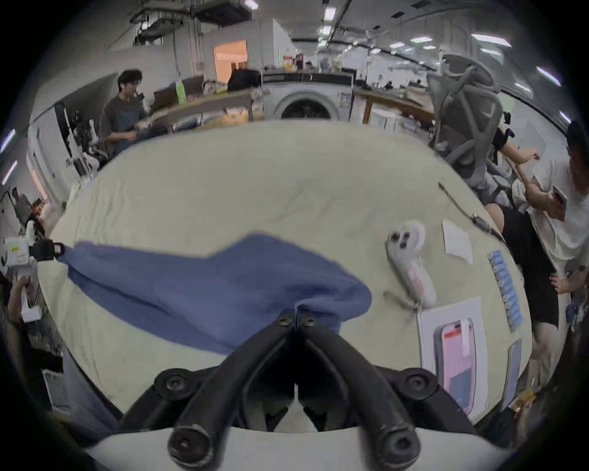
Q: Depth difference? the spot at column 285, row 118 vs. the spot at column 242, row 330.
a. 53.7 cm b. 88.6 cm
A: b
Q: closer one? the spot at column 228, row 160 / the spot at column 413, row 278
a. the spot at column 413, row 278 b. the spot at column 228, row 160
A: a
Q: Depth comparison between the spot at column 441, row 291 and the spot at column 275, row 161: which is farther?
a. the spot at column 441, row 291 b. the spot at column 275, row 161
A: b
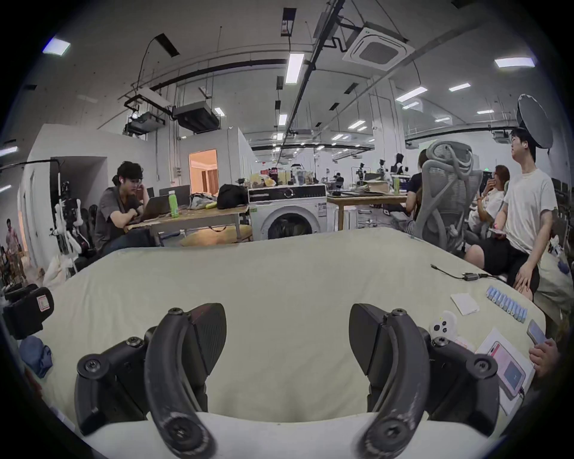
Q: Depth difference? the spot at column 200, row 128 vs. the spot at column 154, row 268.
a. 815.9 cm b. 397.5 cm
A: b
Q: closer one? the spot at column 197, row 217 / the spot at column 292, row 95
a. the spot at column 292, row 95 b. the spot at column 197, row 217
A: b
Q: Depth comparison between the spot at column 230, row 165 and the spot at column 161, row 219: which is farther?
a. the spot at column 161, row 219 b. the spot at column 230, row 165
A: b
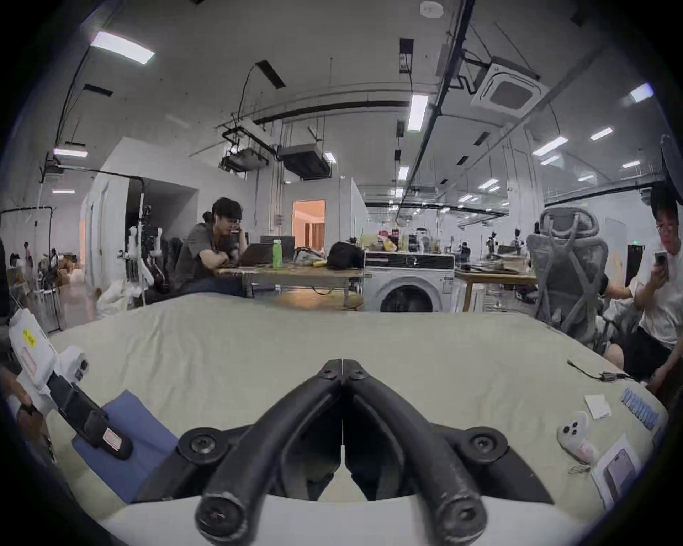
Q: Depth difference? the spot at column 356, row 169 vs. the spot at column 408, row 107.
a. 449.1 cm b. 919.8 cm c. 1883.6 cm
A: a
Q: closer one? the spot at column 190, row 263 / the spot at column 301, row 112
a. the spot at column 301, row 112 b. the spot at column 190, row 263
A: b
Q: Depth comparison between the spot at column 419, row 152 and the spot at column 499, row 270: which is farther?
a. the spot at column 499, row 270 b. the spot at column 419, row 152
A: b
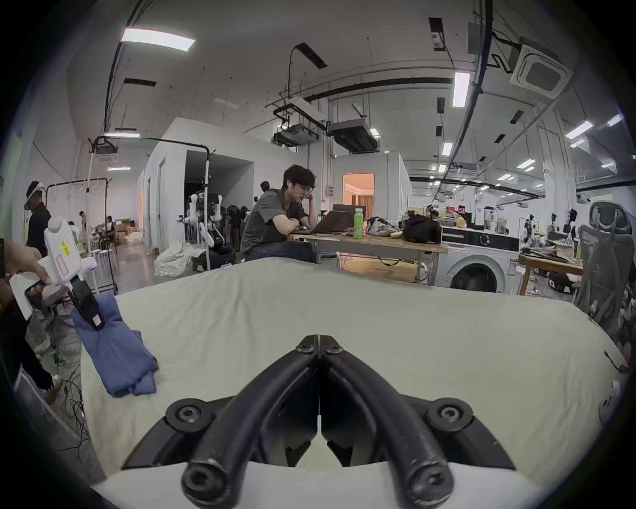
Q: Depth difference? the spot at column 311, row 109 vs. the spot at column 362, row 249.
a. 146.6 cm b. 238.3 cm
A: b
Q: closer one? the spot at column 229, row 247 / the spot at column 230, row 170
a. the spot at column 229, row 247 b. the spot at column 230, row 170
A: a
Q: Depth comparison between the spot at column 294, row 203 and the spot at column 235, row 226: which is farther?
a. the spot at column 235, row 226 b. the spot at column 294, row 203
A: a
